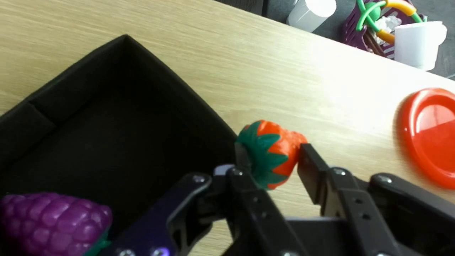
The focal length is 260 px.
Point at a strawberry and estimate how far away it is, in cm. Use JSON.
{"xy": [280, 140], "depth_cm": 15.4}
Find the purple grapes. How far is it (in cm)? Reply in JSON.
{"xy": [53, 222], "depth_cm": 15.7}
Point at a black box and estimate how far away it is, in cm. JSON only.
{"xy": [167, 71], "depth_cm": 19.7}
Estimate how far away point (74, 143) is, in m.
0.220
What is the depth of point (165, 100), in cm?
23.9
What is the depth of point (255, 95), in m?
0.284
